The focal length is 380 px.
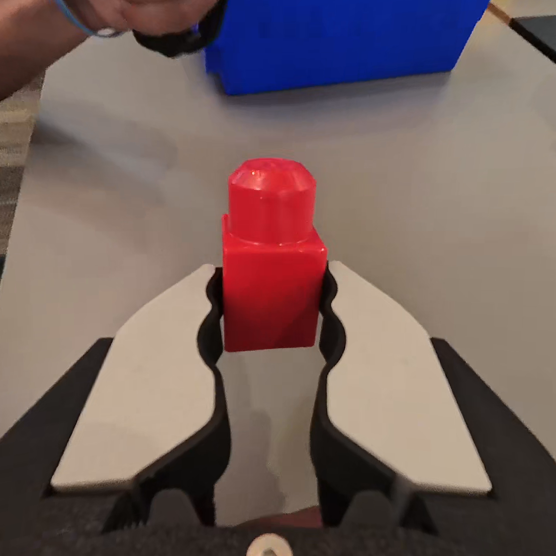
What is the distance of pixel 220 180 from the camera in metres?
0.324

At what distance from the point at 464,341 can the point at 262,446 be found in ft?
0.470

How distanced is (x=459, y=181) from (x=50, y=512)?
0.360 m

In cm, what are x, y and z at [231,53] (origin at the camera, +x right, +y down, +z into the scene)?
(-4.3, -20.8, 36.5)

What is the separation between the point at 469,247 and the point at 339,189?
0.366ft

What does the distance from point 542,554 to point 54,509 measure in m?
0.072

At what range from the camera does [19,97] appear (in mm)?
1715

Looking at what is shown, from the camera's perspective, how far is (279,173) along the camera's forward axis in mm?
107

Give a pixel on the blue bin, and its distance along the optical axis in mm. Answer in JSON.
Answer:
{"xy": [351, 30], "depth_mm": 378}

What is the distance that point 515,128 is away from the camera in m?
0.388

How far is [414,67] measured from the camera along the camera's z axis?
433mm

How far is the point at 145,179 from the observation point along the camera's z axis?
322 millimetres

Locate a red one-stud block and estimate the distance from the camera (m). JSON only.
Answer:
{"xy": [272, 285], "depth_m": 0.116}

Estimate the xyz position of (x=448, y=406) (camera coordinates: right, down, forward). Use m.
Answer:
(0.034, 0.026, 0.074)

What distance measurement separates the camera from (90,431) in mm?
68

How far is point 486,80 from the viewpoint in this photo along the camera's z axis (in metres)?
0.443

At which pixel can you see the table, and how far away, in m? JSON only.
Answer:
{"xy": [459, 236], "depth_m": 0.297}
